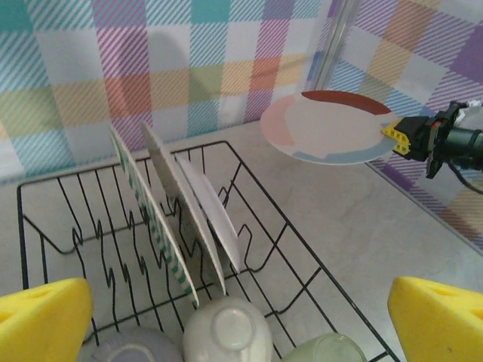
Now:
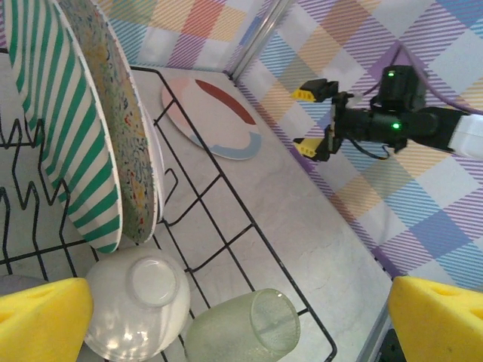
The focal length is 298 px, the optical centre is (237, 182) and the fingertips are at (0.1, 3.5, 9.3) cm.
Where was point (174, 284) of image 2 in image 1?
[251, 330]
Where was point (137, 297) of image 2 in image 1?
[220, 343]
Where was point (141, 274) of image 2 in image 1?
[222, 323]
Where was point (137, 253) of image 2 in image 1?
[221, 303]
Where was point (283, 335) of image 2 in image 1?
out of view
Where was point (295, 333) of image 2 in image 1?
out of view
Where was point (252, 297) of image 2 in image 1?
[314, 343]
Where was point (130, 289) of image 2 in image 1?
[214, 335]
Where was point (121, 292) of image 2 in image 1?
[208, 338]
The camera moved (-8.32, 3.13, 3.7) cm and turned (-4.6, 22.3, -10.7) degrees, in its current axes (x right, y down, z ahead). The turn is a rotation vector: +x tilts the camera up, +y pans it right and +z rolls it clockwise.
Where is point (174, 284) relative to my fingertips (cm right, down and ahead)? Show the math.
Same point in image 1: (251, 330)
Lens distortion: small
Without the rotation = (251, 330) rotated by (4.6, -22.3, 10.7) degrees = (105, 300)
Parallax in x = 105 − 174 = -69 px
Pixels from centre = 105 − 237 = -132 px
Depth = (focal length × move right − pixels from centre × move ahead) / parallax = (298 × (-8.32) − (-132) × 3.7) / (-69) = (-2479.36 − (-488.4)) / (-69) = -1990.96 / (-69) = 28.9 cm
Right of the camera = (x − centre x) × depth / focal length = (174 − 237) × 28.9 / 298 = -6.1 cm
Down from the camera = (y − centre y) × depth / focal length = (284 − 182) × 28.9 / 298 = 9.9 cm
From the fingertips = (right, down, depth) − fingertips = (-6.1, 9.9, 28.9) − (0.1, 3.5, 9.3) = (-6.2, 6.4, 19.6) cm
If I closed now, would that point be between the fingertips? no
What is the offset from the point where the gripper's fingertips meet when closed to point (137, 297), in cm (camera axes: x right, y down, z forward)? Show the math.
Same point in image 1: (220, 343)
Lens distortion: small
Without the rotation = (220, 343) rotated by (4.6, -22.3, 10.7) degrees = (67, 313)
Parallax in x = 67 − 137 = -70 px
Pixels from centre = 67 − 237 = -170 px
Depth = (focal length × move right − pixels from centre × move ahead) / parallax = (298 × (-8.32) − (-170) × 3.7) / (-70) = (-2479.36 − (-629)) / (-70) = -1850.36 / (-70) = 26.4 cm
Right of the camera ≈ -8.9 cm
Down from the camera ≈ 10.4 cm
From the fingertips = (right, down, depth) − fingertips = (-8.9, 10.4, 26.4) − (0.1, 3.5, 9.3) = (-9.0, 6.9, 17.1) cm
If I closed now, would that point be between the fingertips? no
